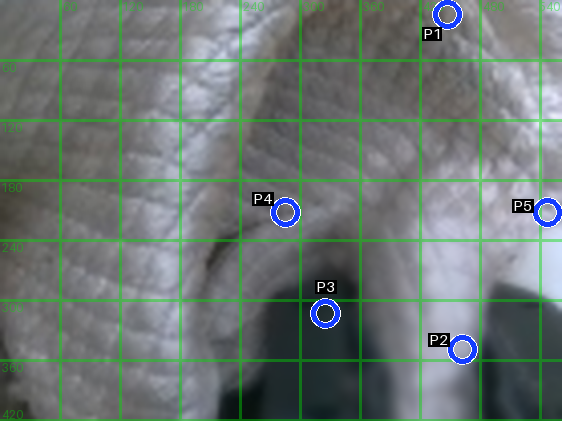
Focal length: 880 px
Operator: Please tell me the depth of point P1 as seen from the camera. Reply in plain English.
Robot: It's about 3.7 inches away.
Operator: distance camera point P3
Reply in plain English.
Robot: Maybe 3.7 inches.
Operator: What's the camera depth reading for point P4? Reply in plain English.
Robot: Maybe 4.0 inches.
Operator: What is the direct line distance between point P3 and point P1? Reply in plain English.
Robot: They're about 1.3 inches apart.
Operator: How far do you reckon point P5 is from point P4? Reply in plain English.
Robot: Roughly 1.2 inches.
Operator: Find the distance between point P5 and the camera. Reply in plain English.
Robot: 3.9 inches from the camera.
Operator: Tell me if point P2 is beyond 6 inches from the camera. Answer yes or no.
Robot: no
